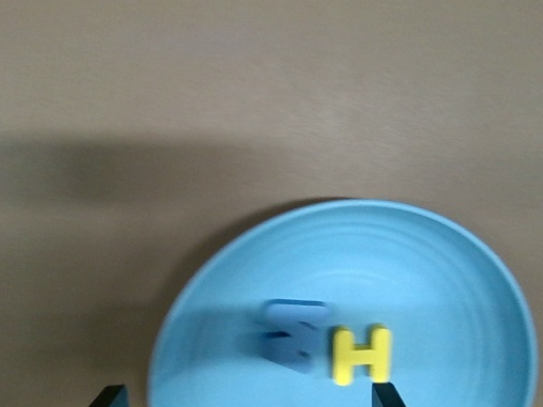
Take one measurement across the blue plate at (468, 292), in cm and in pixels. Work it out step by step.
Actual size: about 19.1 cm
Opposite edges: (155, 346), (537, 346)
Size in pixels = 537 - 155 = 382 px
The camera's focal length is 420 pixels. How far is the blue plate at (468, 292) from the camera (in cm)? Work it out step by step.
Distance = focal length * actual size / size in pixels = 420 * 19.1 / 382 = 21.0 cm
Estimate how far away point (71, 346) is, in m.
0.213
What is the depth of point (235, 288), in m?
0.206
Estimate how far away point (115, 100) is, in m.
0.192
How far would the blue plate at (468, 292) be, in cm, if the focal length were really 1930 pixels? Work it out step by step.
Distance = focal length * actual size / size in pixels = 1930 * 19.1 / 382 = 96.5 cm
